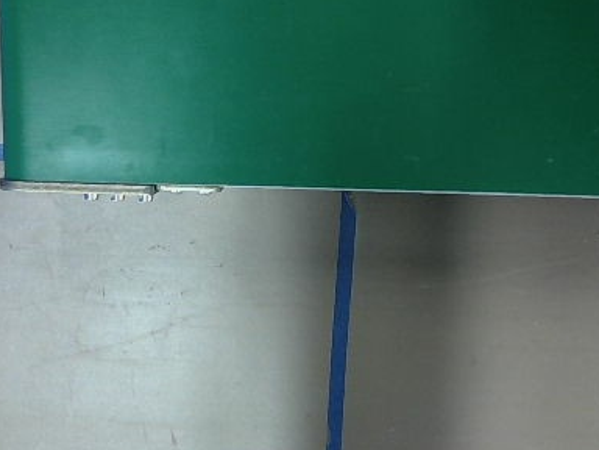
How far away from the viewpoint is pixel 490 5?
1.207 feet

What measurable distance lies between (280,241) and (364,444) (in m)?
0.15

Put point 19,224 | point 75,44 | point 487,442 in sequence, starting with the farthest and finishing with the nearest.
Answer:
point 487,442, point 19,224, point 75,44

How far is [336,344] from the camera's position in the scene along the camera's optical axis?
465mm

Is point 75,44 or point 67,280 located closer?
point 75,44

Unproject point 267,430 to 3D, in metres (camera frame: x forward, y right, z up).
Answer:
(0.474, -0.021, -0.134)

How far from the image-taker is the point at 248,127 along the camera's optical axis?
37.2 cm

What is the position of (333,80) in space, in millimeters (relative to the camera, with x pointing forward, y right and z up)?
(371, 17, 74)

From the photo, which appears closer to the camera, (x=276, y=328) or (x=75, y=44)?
(x=75, y=44)

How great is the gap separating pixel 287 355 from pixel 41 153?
19.8 cm

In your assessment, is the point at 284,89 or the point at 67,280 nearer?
the point at 284,89

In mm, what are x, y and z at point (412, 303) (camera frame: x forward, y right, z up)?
(463, 72, -50)

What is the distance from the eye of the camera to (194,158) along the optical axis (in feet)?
1.23

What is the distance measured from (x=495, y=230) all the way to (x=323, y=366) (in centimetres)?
13.9

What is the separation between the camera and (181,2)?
362 mm

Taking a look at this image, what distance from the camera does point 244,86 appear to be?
1.213 feet

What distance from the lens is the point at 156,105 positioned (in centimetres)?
37.0

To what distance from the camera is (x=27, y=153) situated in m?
0.37

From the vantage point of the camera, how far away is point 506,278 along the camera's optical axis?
1.514 feet

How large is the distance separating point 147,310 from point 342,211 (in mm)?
138

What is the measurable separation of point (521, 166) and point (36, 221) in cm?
28.8

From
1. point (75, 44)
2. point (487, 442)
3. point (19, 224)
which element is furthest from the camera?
point (487, 442)

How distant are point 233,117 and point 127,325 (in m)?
0.17
